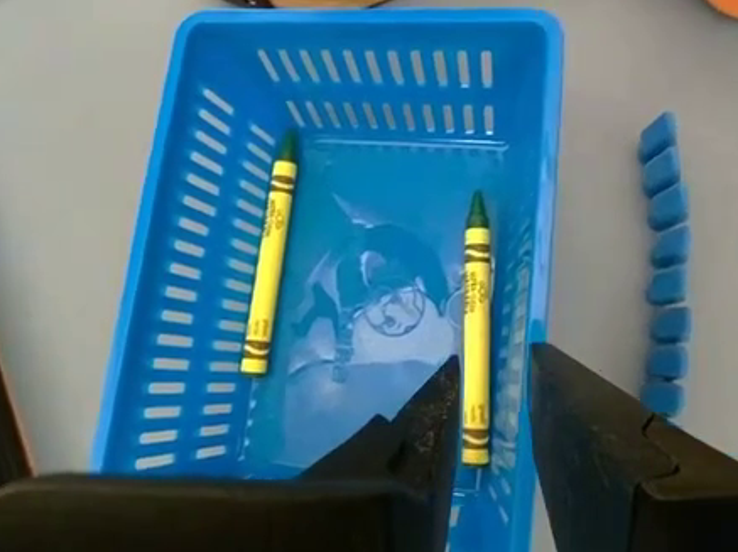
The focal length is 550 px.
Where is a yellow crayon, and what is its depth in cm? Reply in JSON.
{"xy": [282, 179], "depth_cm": 19.9}
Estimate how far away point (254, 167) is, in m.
0.194
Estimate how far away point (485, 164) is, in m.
0.198
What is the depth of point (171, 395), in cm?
16.3
